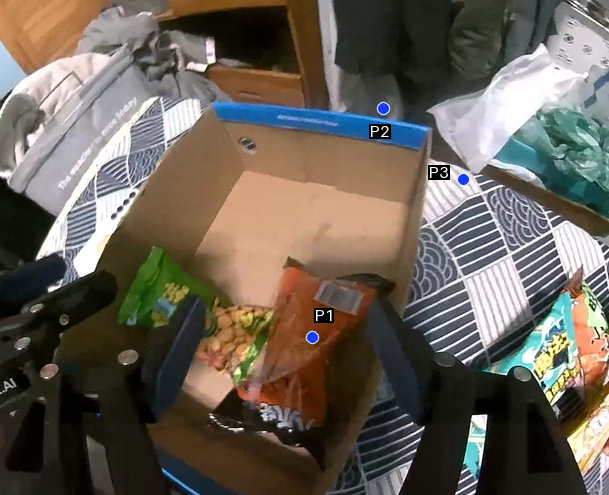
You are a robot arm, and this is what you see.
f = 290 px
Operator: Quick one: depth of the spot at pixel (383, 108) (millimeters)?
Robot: 670
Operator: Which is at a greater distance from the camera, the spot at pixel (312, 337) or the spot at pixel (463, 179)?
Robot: spot at pixel (463, 179)
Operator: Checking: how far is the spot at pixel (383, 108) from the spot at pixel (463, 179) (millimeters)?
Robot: 481
